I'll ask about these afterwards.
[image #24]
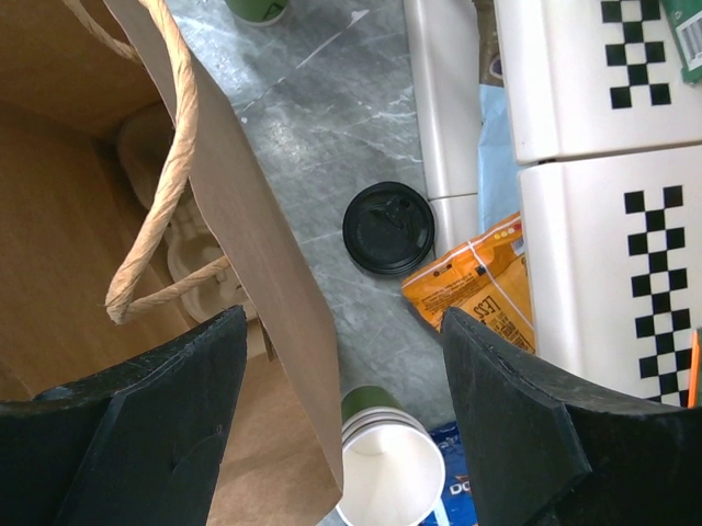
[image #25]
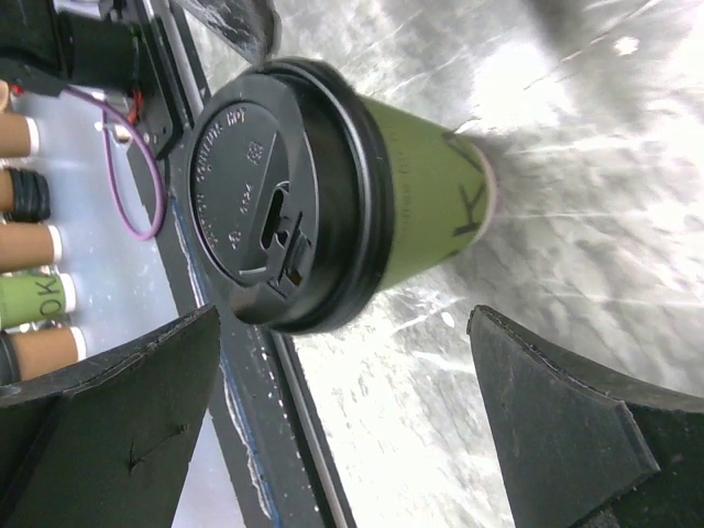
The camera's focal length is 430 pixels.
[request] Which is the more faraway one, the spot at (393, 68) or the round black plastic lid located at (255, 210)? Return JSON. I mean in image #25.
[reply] {"result": "spot at (393, 68)"}
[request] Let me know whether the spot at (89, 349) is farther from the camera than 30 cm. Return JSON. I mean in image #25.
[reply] {"result": true}
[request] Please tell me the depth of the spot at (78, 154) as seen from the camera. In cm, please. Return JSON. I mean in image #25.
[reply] {"result_cm": 57.3}
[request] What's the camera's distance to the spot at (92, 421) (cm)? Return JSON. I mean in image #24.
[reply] {"result_cm": 6.4}
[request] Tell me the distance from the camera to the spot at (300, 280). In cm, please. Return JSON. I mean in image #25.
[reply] {"result_cm": 12.4}
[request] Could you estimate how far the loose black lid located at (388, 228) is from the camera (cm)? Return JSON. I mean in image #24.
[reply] {"result_cm": 44.1}
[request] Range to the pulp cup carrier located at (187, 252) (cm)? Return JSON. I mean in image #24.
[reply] {"result_cm": 41.0}
